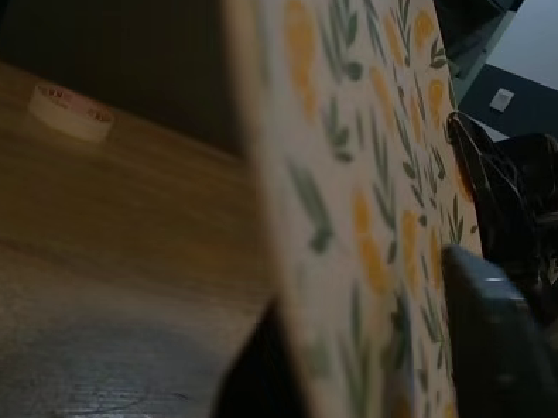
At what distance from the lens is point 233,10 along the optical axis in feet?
0.251

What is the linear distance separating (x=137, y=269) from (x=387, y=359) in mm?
338

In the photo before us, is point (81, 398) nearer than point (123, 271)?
Yes

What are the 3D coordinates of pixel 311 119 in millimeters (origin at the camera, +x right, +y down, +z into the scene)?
(5, -14, 88)

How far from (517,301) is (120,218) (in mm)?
420

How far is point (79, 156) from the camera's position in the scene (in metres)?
0.565

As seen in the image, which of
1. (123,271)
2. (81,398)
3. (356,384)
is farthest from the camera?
(123,271)

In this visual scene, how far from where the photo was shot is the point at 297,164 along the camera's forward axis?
8.1 centimetres

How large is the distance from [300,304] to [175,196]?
0.540 meters

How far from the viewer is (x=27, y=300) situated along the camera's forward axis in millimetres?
315

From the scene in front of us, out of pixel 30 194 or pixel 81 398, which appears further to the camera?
pixel 30 194

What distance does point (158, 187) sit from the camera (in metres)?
0.608

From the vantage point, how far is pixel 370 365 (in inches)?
3.35

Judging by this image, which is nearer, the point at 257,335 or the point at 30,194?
the point at 257,335

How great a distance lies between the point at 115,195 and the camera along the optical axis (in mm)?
513

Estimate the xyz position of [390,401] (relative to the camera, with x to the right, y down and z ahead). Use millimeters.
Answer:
(17, 30, 87)

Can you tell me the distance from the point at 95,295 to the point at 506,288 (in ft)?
0.986

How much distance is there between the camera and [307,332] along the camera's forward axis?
0.074 m

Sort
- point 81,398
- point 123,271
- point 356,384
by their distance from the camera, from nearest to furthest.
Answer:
point 356,384 < point 81,398 < point 123,271

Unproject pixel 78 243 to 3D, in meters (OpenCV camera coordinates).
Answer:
(-0.130, 0.023, 0.397)

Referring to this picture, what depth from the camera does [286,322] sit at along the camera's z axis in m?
0.073

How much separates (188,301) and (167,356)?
0.075 metres

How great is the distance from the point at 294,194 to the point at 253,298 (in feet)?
1.250
